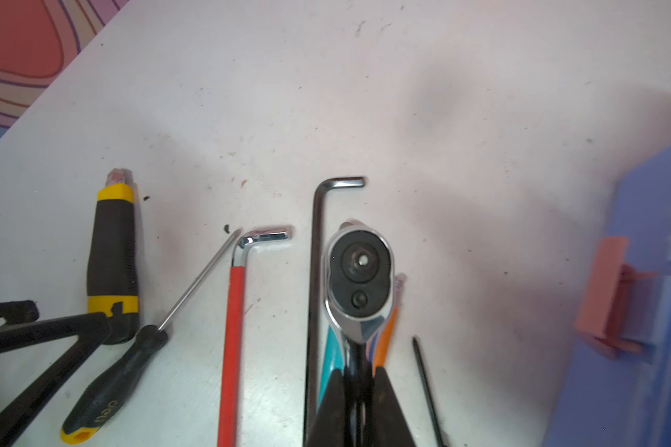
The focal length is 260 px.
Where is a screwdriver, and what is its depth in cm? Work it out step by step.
Pixel: (110, 268)
Edges: (107, 175), (114, 343)
Apparent size = sqrt((114 - 107)^2 + (343 - 175)^2) = 168 px
Real size ≈ 15.8 cm
Depth = focal length * real size / apparent size = 260 * 15.8 / 168 = 24.5 cm
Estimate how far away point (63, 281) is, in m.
0.249
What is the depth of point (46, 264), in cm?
25.6
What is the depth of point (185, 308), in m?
0.227
